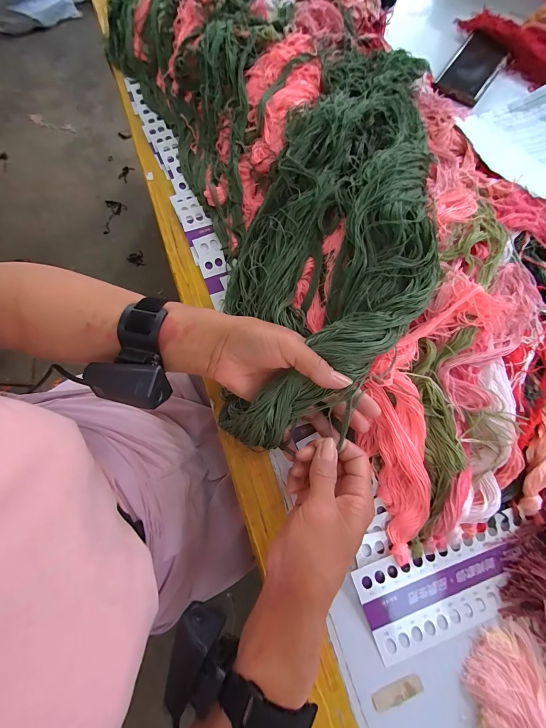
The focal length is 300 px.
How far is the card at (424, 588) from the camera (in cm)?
28.9
